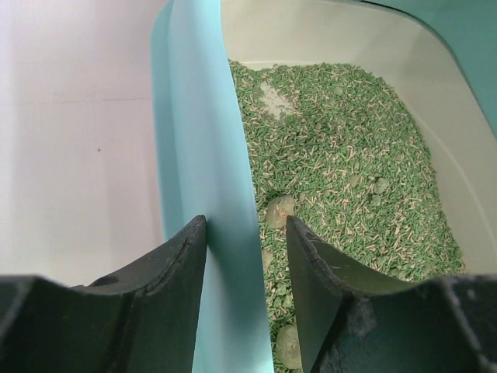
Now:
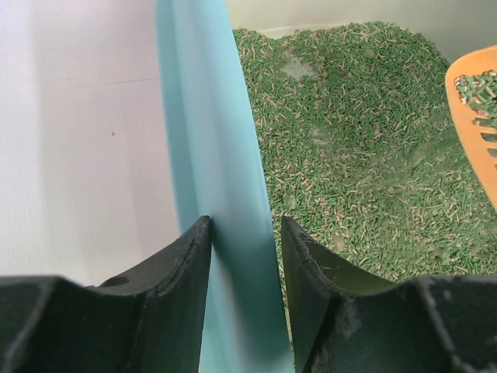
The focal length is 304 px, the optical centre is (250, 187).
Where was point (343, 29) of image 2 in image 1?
[316, 67]
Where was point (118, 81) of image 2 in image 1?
[103, 99]
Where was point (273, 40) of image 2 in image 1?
[254, 71]
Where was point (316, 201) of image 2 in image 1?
hidden
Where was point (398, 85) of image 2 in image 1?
[363, 121]
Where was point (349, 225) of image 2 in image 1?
hidden
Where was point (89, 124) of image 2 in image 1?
[71, 138]
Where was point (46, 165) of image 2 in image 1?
[23, 177]
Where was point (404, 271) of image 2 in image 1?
hidden
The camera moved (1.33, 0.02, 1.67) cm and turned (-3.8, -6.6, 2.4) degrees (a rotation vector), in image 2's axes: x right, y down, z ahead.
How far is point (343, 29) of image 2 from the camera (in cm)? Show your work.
In image 1: (316, 67)
Lens distortion: small
Corrected for the turn = (316, 67) rotated by (3.8, 6.6, -2.4) degrees = (350, 35)
Disparity in x = 350 - 343 = 7 px, too small to triangulate
Estimated depth ≈ 33.6 cm
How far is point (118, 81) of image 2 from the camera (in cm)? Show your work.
In image 1: (103, 99)
Lens distortion: small
Corrected for the turn = (103, 99) rotated by (3.8, 6.6, -2.4) degrees = (138, 87)
Disparity in x = 138 - 118 = 20 px
Pixels from centre = 138 - 250 = -112 px
Depth = (focal length · move right - pixels from centre · move ahead) / disparity = (304 · 1.33 - (-112) · 1.67) / 20 = (404.32 - (-187.04)) / 20 = 591.36 / 20 = 29.6 cm
